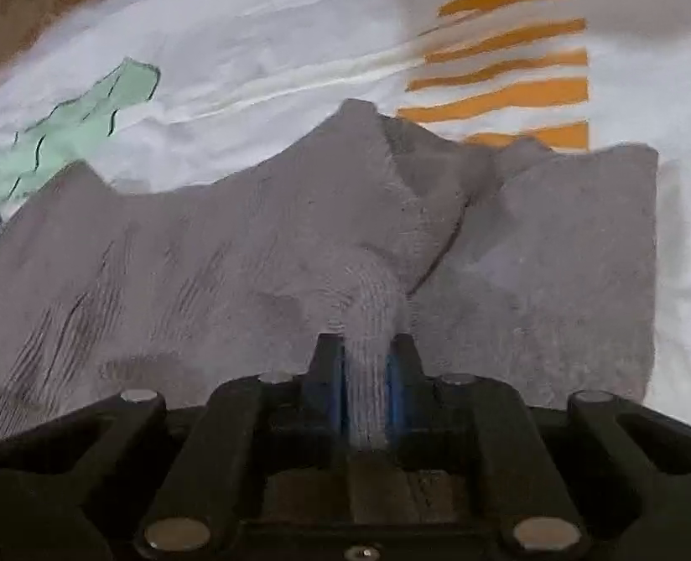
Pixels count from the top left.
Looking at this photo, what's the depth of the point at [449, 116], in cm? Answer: 29 centimetres
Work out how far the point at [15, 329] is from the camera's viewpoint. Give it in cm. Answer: 24 centimetres
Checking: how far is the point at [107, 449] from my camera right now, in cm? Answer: 8 centimetres
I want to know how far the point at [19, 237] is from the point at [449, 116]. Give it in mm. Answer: 241 millimetres
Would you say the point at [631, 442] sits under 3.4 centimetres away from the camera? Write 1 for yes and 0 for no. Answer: 0
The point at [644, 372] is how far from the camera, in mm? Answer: 143 millimetres
